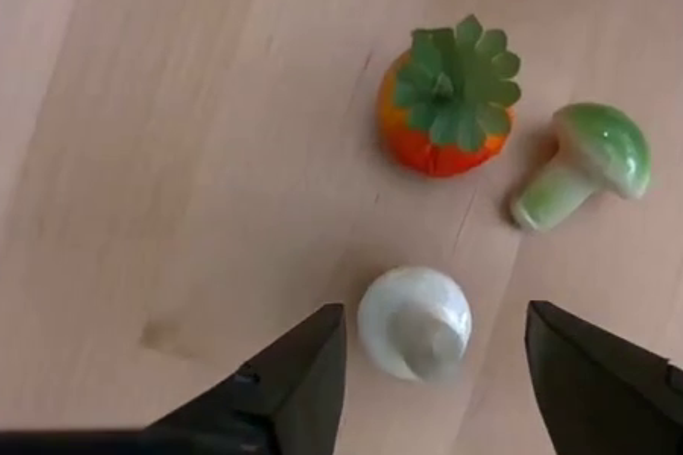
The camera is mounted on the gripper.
> how far sideways is the small green-capped mushroom toy at (585,164) from the tool tip
right: 1.6 in
> how much distance between gripper fingers and the small white mushroom-shaped toy at (415,322)
about 0.5 in
> wrist view, fingers at the small green-capped mushroom toy at (585,164), up or down?
up
> What's the along-axis gap between the gripper tips and the small green-capped mushroom toy at (585,164)?
about 1.0 in
